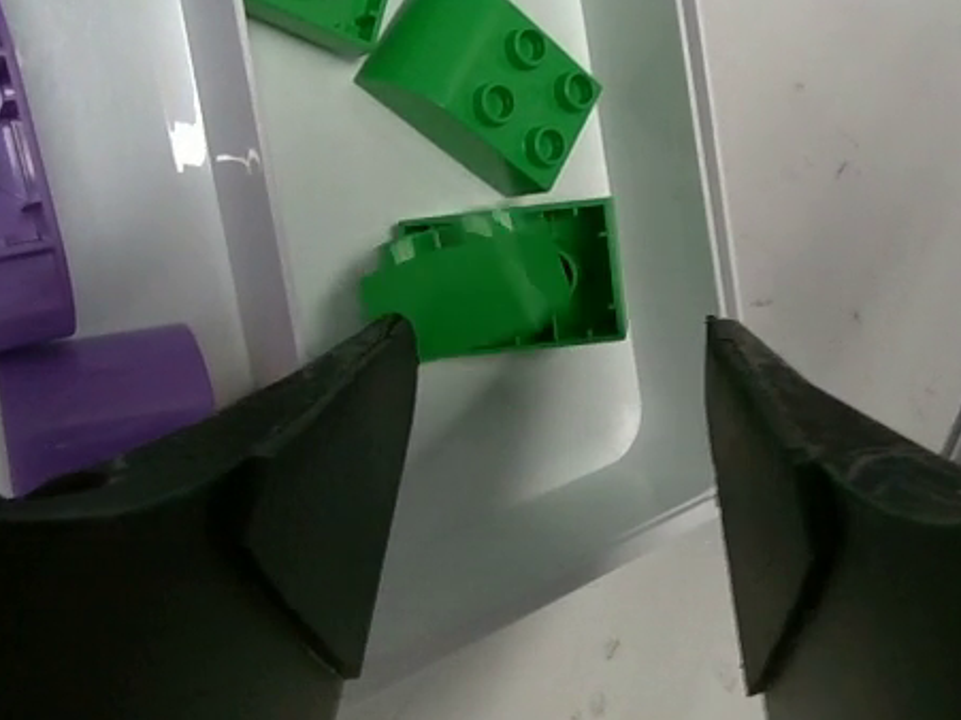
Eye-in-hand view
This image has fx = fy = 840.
<question>Up or down in the image: which way must the overturned green brick at pixel <501, 277> move to reach the domed green brick at pixel <486, 75>?</question>
<answer>up</answer>
<question>Looking at the gripper camera image, is the overturned green brick at pixel <501, 277> narrower than 2 cm?</question>
<answer>No</answer>
